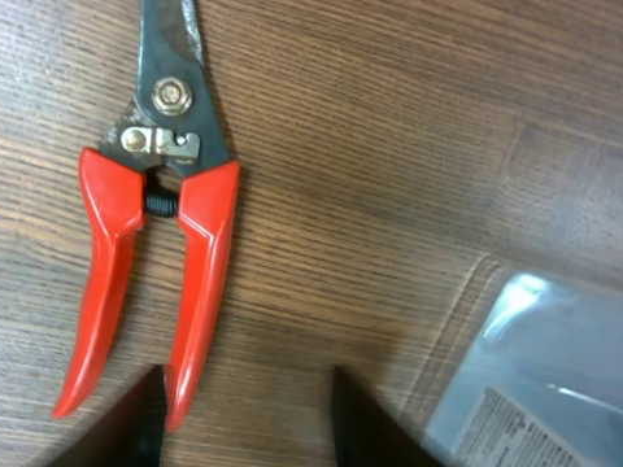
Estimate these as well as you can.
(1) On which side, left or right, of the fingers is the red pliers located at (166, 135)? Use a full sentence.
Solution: In this image, the red pliers located at (166, 135) sit on the gripper's left.
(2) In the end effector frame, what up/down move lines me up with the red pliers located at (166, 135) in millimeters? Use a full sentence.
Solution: Viewed through the wrist-mounted camera, the red pliers located at (166, 135) are displaced vertically from the gripper's boresight by 42 millimeters up.
